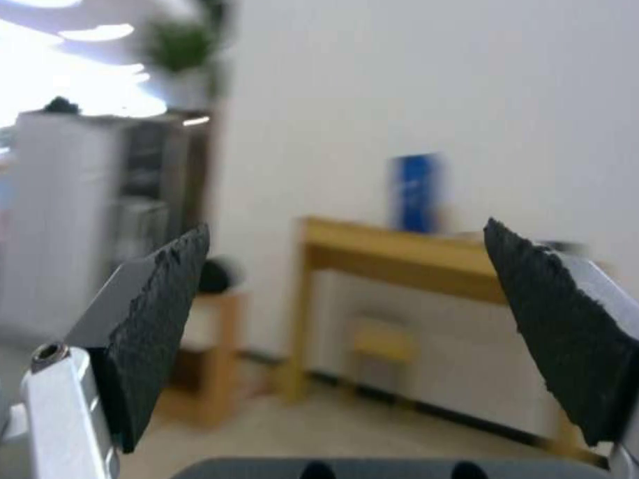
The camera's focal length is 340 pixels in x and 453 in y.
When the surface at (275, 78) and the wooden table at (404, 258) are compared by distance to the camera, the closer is the wooden table at (404, 258).
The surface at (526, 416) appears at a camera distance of 6 feet.
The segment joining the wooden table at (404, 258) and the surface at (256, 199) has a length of 4 feet.
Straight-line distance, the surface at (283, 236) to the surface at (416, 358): 3 feet.
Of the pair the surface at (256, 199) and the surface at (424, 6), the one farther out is the surface at (256, 199).
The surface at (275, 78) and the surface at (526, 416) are 7 feet apart.
